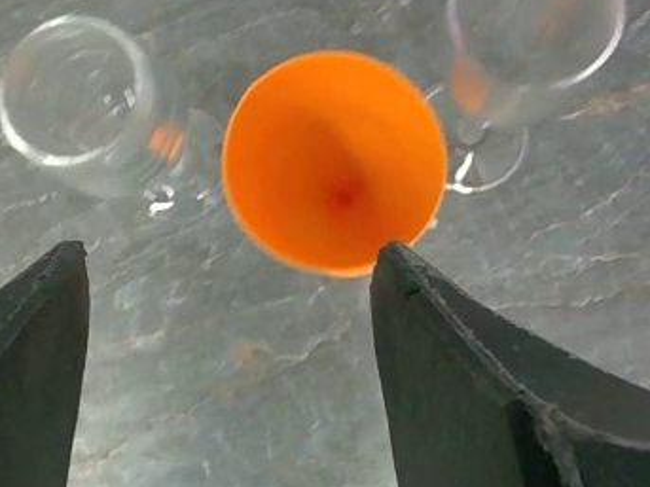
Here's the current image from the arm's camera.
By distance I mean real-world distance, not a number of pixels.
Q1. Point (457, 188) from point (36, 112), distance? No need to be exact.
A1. 25 centimeters

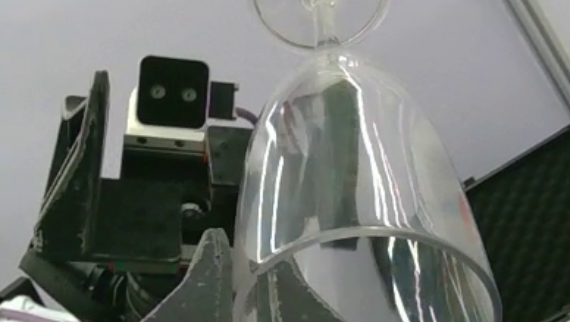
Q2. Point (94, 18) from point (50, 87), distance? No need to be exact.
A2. 11 centimeters

